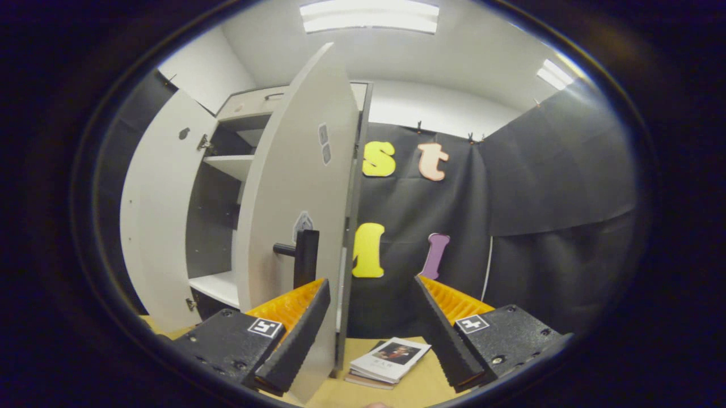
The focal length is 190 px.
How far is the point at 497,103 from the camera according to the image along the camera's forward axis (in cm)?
126.5

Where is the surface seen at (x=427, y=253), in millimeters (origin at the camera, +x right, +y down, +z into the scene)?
(308, 249, 817)

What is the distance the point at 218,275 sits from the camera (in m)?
0.503

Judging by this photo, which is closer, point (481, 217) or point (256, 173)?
point (256, 173)

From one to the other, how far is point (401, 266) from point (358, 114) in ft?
2.392

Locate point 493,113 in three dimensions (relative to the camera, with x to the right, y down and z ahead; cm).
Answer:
(125.8, -104.6, 119.6)

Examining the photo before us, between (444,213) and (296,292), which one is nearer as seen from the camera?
(296,292)

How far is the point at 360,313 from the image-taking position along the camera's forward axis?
0.783m

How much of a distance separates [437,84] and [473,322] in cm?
206.4

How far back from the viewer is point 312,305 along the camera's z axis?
10.4 cm

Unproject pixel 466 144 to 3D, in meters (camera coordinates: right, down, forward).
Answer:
(0.648, -0.458, 0.956)

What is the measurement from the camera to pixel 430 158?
91.5 cm

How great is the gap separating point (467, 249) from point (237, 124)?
1167 millimetres

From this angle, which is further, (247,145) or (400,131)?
(400,131)

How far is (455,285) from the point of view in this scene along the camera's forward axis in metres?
0.790

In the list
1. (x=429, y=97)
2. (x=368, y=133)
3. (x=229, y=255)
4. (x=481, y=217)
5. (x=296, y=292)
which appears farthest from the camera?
(x=429, y=97)

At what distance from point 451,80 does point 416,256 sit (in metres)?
1.855

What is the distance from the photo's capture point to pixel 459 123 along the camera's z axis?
1.070 metres

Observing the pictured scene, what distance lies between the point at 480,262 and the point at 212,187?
4.112 ft

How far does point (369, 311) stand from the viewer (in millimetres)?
786

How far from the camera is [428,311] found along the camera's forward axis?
9.5 centimetres

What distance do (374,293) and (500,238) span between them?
2.342 ft

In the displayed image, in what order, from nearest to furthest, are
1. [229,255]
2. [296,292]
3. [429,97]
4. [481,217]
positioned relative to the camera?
1. [296,292]
2. [229,255]
3. [481,217]
4. [429,97]
